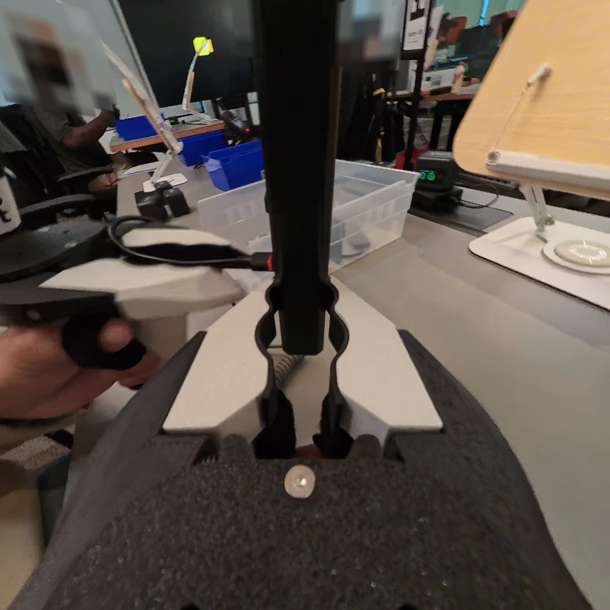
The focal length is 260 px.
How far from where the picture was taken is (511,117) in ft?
0.950

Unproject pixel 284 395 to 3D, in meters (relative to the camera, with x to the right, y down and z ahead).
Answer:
(-0.019, 0.087, 0.247)

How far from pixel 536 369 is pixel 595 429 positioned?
0.054 metres

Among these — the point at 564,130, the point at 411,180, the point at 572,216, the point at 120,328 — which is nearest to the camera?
the point at 120,328

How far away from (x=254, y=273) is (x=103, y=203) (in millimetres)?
1999

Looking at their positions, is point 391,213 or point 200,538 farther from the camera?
point 391,213

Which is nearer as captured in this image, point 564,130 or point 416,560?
point 416,560

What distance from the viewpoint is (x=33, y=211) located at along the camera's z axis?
0.778 metres

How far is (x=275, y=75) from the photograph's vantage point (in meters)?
0.066

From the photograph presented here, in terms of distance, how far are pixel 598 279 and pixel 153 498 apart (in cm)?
45.7

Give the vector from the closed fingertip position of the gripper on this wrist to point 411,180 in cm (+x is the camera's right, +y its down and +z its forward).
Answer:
(16.2, -17.4, 23.6)

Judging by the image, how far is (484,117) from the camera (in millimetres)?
313

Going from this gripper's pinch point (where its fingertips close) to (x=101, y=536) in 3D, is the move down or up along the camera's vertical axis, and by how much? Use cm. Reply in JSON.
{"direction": "down", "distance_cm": 5.4}

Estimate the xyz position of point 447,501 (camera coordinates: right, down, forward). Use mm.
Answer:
(26, 36, 47)

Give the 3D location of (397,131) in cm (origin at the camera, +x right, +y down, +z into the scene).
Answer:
(86.8, -162.1, 239.0)

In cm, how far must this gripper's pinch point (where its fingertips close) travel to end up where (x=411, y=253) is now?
31.2

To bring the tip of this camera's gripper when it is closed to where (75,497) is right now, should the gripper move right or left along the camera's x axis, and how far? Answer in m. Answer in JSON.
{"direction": "left", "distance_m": 0.045}

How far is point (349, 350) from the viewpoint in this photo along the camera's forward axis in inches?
3.36

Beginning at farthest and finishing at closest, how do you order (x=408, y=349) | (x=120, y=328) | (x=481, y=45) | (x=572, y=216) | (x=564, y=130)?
(x=481, y=45) > (x=572, y=216) > (x=564, y=130) > (x=120, y=328) > (x=408, y=349)

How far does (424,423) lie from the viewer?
0.064 metres

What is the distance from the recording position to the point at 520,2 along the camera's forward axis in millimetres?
3956

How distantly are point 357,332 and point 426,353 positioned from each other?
0.077 ft

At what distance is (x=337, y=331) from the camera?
0.338 feet

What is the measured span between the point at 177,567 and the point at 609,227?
604 millimetres

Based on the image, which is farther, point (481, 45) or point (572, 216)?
point (481, 45)

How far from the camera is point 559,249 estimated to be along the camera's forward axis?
1.117ft

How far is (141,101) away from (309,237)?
3.602 feet
